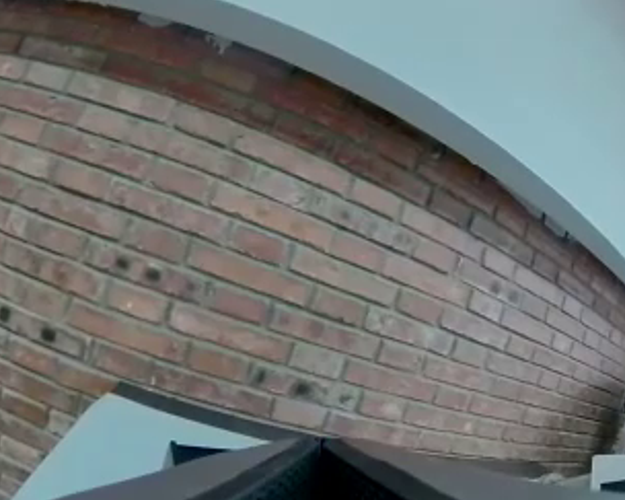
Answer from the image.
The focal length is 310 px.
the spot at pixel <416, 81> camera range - 49.7 cm.
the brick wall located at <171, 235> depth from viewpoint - 52.5 cm.
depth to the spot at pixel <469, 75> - 52.5 cm.
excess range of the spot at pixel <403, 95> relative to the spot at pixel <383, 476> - 45.1 cm.
